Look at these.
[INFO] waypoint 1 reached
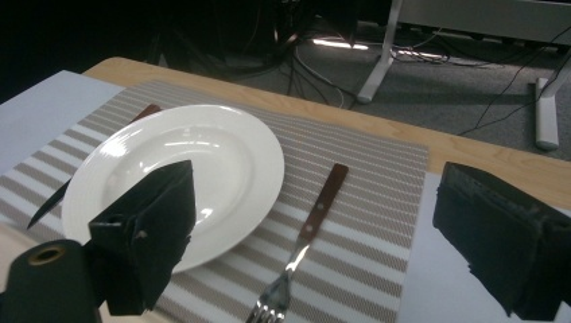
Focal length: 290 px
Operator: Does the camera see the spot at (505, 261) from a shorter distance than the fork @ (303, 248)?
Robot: Yes.
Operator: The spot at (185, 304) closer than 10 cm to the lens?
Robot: No.
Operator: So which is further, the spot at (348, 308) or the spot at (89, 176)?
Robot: The spot at (89, 176).
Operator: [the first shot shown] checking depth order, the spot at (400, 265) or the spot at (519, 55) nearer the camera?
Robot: The spot at (400, 265).
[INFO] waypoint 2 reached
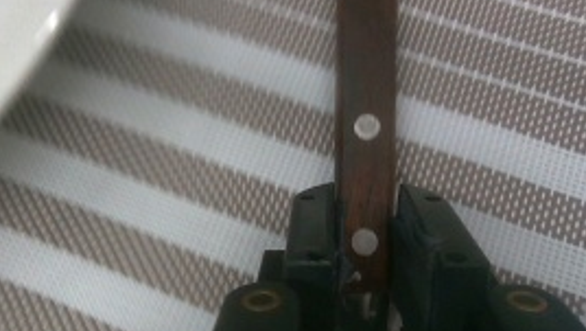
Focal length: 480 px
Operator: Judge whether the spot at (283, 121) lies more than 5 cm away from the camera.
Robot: Yes.
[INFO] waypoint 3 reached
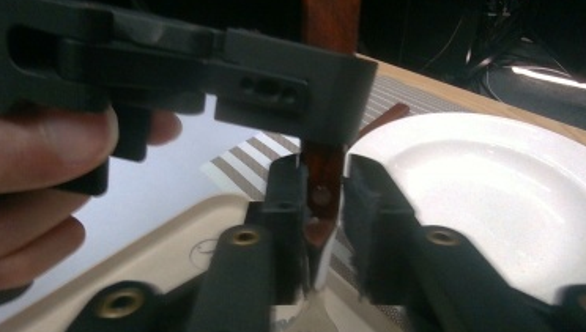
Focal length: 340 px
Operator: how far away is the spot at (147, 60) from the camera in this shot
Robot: 7.1 cm.
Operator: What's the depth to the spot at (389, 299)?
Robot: 7.7 cm.
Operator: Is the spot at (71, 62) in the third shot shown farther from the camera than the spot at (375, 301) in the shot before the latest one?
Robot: No.
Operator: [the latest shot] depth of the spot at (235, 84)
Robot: 8.3 cm.
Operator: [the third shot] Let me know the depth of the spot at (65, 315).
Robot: 23.4 cm.
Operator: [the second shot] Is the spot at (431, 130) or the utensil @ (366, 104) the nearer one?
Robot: The utensil @ (366, 104).
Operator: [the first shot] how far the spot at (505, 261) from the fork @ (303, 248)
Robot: 20.6 cm.
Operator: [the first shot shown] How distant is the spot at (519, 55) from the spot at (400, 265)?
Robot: 196.1 cm.
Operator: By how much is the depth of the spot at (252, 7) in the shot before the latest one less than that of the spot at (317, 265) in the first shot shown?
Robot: 11.9 cm.
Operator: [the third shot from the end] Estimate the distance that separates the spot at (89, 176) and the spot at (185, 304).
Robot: 16.6 cm.
